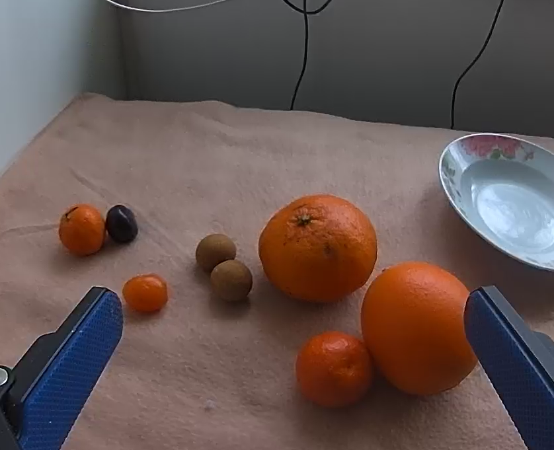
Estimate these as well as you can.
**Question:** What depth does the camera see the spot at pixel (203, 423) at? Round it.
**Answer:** 20cm.

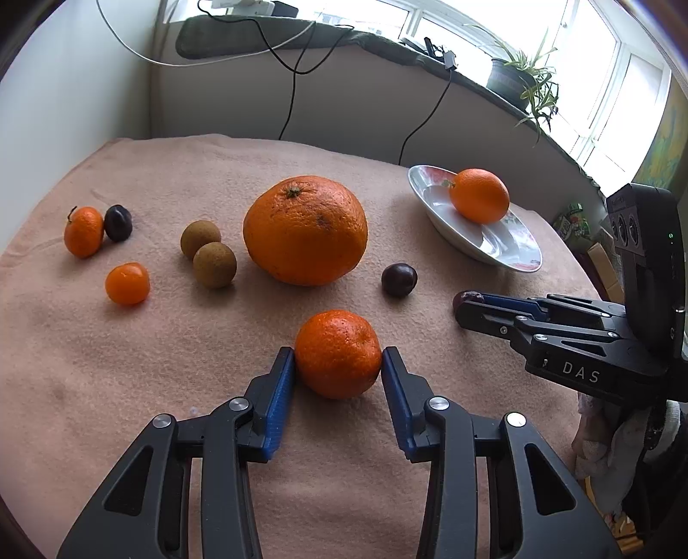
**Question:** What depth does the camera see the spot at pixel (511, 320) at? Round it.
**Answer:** 14cm.

